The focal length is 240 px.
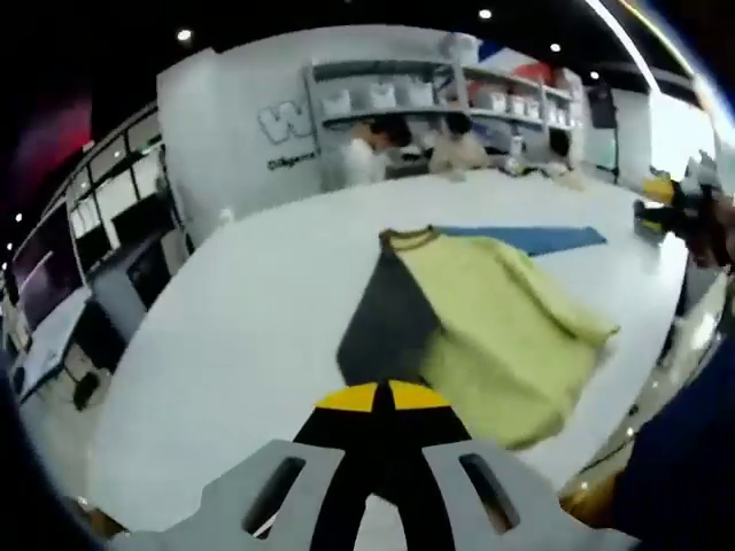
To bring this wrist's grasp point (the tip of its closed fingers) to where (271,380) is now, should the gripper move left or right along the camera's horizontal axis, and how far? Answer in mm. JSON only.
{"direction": "left", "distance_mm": 114}

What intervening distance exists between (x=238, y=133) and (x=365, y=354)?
2767mm

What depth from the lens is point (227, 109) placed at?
70.44 inches

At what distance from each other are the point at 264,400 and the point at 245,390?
0.032 metres

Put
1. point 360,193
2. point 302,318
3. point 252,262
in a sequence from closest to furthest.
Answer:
point 302,318, point 252,262, point 360,193

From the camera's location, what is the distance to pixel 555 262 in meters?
0.363

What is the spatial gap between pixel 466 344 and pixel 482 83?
3.579 metres

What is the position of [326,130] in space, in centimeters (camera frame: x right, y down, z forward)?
(-51.1, -161.5, 231.0)

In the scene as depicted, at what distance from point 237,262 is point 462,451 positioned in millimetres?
635

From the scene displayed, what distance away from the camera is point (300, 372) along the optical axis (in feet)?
0.836

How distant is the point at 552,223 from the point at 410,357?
1.831 ft

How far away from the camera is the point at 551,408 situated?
0.148m

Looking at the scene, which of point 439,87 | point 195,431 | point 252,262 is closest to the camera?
point 195,431

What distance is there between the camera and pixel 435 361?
0.239 meters

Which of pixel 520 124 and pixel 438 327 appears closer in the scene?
pixel 438 327

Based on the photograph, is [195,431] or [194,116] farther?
[194,116]

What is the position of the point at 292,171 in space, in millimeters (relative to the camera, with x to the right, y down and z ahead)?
(-906, -1179, 2453)

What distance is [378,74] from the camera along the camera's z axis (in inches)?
81.79

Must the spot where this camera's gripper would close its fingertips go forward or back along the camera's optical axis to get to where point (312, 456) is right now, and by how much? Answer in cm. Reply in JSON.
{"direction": "back", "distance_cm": 6.9}

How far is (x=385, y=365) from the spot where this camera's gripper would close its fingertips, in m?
0.128

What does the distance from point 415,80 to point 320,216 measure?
2.756 meters

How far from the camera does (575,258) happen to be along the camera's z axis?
36.1 cm

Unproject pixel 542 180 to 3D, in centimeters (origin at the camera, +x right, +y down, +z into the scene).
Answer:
(89.1, -50.4, 98.0)

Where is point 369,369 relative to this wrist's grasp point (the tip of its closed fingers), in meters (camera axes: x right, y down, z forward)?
(-0.001, 0.047, 0.119)

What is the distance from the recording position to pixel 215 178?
206.3 cm

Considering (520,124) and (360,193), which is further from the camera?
(520,124)

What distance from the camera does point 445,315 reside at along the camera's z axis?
0.964ft
